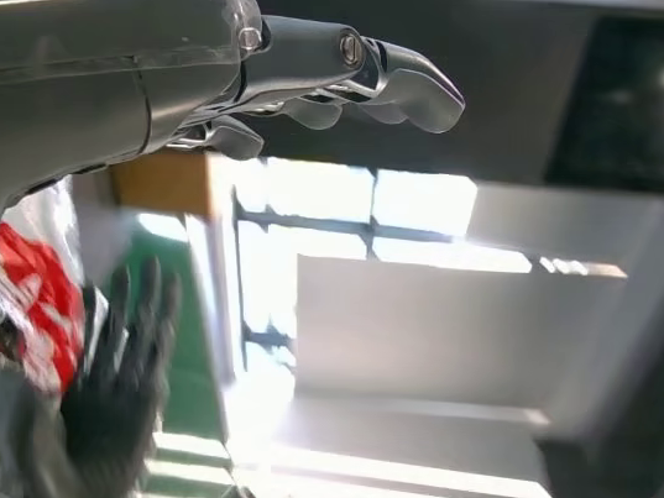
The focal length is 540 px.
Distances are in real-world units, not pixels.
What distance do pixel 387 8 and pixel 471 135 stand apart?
0.367ft

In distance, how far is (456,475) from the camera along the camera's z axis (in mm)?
3654

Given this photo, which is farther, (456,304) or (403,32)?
(456,304)

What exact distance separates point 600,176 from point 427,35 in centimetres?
17.7

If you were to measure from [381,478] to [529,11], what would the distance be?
12.328ft

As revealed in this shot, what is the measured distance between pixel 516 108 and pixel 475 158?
47 mm

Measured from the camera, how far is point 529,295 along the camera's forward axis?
322.2 cm

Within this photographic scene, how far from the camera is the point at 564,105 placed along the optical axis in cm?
38.7

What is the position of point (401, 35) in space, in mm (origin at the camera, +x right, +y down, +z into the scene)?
(48, -148, 370)

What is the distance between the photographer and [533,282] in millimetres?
3171

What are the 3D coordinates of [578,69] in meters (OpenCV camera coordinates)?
(0.171, -0.125, 0.373)

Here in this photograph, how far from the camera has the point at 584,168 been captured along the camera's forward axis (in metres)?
0.415

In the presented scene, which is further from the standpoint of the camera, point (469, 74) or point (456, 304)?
point (456, 304)

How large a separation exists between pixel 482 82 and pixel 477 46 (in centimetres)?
2.6

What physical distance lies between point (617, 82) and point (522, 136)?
0.071 metres

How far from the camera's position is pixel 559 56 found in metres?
0.369

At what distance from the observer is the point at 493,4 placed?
13.91 inches

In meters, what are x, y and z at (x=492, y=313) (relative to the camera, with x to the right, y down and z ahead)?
(0.994, 0.398, 3.320)

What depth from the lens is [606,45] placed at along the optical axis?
36.2cm

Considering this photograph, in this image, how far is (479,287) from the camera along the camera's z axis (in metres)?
3.240
